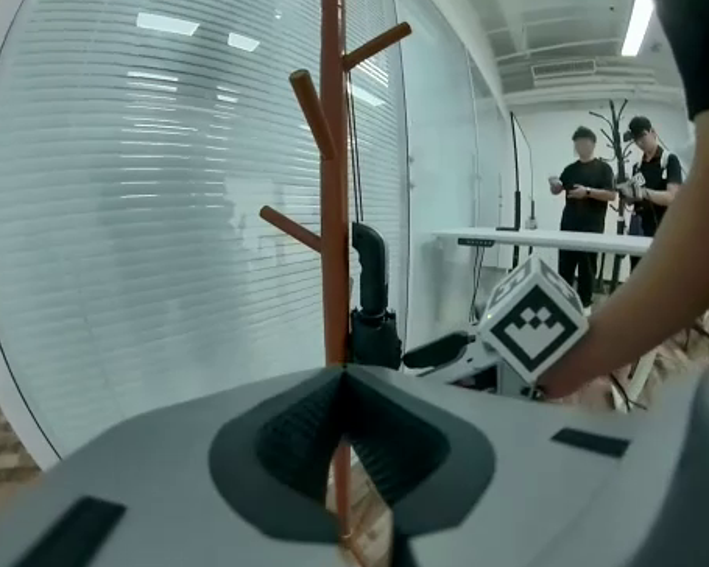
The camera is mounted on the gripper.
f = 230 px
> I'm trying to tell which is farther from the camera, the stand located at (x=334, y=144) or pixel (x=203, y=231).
That's pixel (x=203, y=231).
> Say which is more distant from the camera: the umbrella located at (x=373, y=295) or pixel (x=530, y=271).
The umbrella located at (x=373, y=295).
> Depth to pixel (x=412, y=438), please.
I'd say 70 millimeters.
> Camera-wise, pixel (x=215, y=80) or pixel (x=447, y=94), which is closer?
The nearer one is pixel (x=215, y=80).
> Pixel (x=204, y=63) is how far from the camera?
Pixel (x=204, y=63) sits about 266 millimeters away.
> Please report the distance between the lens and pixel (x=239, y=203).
Its depth is about 398 millimeters.
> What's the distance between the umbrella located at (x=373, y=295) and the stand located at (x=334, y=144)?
Just about 166 millimeters.
